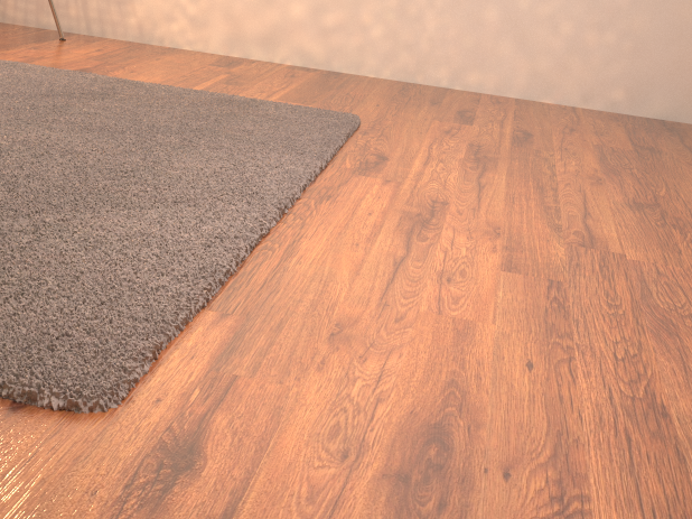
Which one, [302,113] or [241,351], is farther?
[302,113]

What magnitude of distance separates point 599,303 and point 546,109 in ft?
6.80

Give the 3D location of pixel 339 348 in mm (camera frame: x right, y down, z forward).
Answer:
(-9, 130, 1452)

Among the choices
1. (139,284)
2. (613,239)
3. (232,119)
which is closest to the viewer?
(139,284)

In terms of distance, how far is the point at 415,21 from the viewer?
3.90 m

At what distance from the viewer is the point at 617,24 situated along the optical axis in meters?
3.79

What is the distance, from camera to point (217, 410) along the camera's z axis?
1212 millimetres

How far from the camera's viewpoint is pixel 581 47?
3831mm

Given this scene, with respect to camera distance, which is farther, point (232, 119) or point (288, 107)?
point (288, 107)

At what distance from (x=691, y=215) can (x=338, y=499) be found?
171cm

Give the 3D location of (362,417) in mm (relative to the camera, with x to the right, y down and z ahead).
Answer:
(21, 200, 1252)

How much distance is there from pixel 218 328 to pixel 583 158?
1811 millimetres

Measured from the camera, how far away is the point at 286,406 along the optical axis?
1.25 metres

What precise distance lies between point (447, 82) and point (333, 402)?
9.25 feet

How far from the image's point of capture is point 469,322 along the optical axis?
1625 mm

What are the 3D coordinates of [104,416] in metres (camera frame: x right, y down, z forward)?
(-0.29, 0.19, 1.16)

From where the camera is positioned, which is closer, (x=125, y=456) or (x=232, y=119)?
(x=125, y=456)

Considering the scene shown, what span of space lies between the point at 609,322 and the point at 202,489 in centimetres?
91

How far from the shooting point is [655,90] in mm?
3834

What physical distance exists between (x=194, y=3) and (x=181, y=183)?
6.84 feet

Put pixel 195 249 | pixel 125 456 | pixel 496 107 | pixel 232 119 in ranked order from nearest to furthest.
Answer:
pixel 125 456, pixel 195 249, pixel 232 119, pixel 496 107

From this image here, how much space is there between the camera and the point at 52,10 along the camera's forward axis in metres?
3.85

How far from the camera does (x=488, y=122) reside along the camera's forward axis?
336 centimetres
